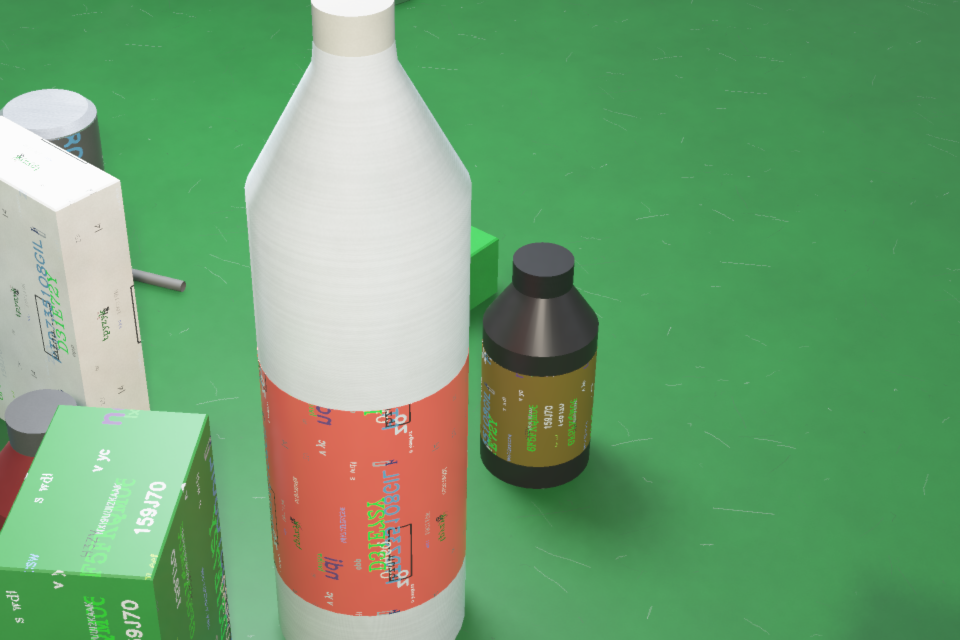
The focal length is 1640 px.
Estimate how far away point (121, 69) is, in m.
1.210
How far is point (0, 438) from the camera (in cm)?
86.9
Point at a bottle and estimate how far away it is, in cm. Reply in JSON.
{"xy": [363, 342], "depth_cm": 62.8}
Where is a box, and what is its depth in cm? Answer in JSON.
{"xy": [65, 279], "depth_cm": 76.3}
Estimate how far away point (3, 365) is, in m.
0.850
